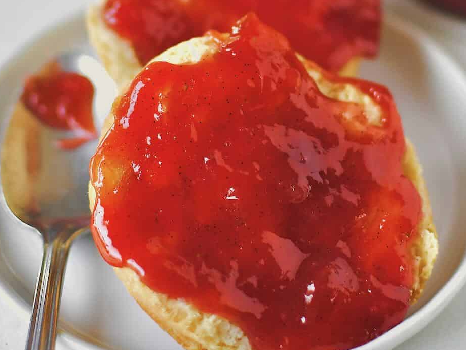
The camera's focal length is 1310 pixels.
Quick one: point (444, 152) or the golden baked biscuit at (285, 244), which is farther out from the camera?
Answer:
Point (444, 152)
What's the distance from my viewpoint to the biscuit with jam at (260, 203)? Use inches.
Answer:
10 inches
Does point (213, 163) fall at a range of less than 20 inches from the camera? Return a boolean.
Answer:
True
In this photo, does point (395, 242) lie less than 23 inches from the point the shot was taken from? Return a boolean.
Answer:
True
